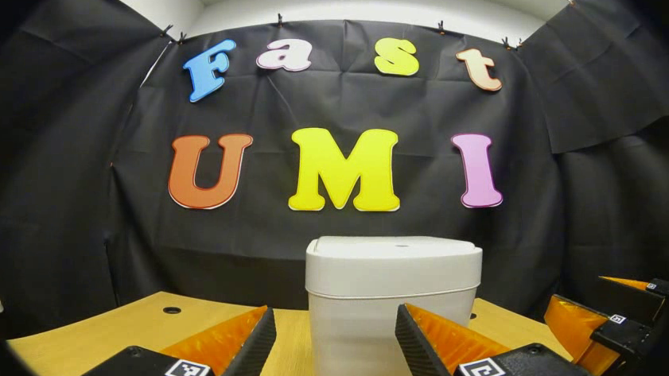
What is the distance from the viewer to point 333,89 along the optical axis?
2.726 feet

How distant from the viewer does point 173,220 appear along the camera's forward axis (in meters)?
0.687

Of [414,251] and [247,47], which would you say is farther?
[247,47]

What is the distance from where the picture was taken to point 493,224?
0.732m

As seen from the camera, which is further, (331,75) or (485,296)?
(331,75)

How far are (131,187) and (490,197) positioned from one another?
3.978 ft

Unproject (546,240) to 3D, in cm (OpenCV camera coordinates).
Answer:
(71.7, 18.6, 61.8)

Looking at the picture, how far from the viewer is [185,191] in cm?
72.2

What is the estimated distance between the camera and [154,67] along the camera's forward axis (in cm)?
77.2

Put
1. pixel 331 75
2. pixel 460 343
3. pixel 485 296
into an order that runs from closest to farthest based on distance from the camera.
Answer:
pixel 460 343, pixel 485 296, pixel 331 75

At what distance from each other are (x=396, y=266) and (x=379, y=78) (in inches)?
33.49

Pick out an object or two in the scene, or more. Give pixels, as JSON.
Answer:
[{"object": "closed bin", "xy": [391, 327]}]

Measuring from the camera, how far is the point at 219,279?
665mm

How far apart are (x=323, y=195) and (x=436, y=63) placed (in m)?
0.792

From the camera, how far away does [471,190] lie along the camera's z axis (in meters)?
0.746

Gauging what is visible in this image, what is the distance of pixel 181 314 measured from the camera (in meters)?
0.494

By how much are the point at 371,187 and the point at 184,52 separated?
1.069 meters

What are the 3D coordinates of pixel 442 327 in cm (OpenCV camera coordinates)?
(5.6, 8.2, 10.5)
